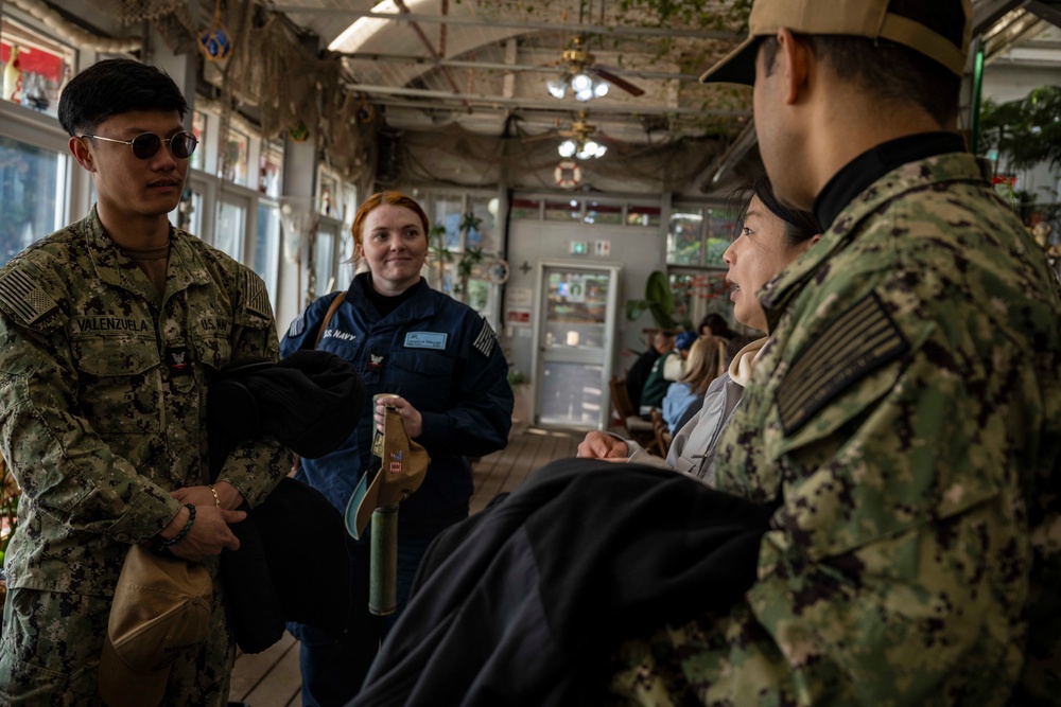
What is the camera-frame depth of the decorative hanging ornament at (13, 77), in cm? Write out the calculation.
Opposite edges: (13, 45), (11, 100)
True size parallel to the image plane ~ 31.0 cm
Size in pixels = sqrt((13 - 11)**2 + (100 - 45)**2) = 55 px
Focal length ~ 830 px
Depth = focal length * true size / size in pixels = 830 * 31.0 / 55 = 467.8 cm
